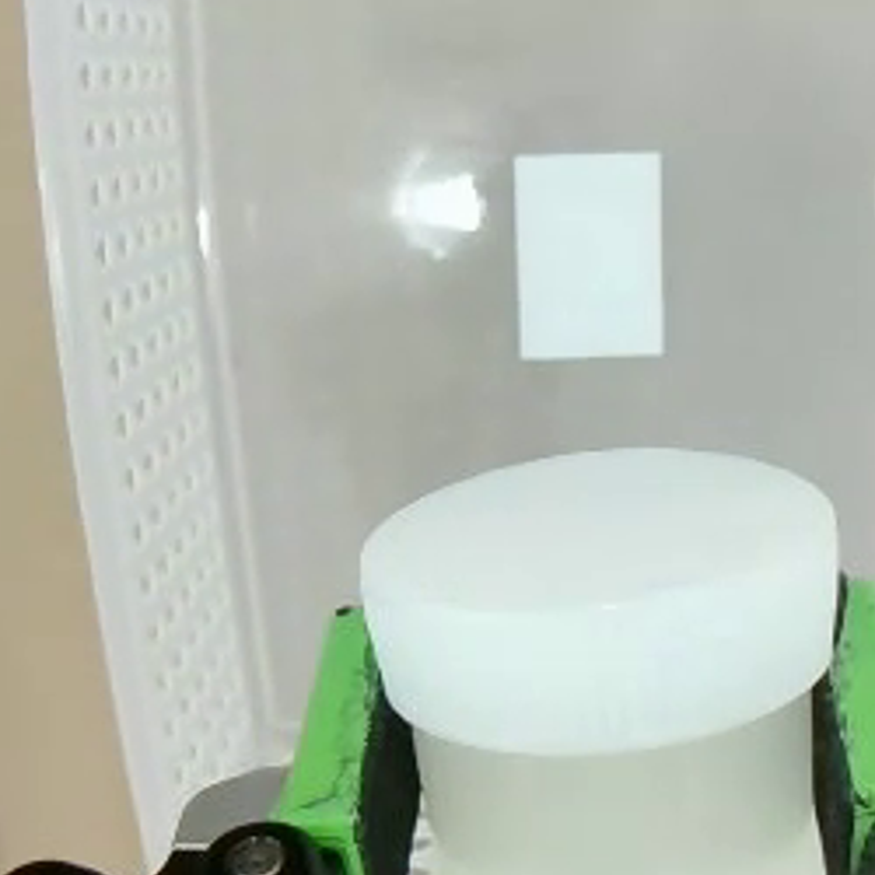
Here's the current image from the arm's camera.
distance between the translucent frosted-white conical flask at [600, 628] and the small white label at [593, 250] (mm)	202
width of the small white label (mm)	34
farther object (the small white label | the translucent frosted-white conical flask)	small white label
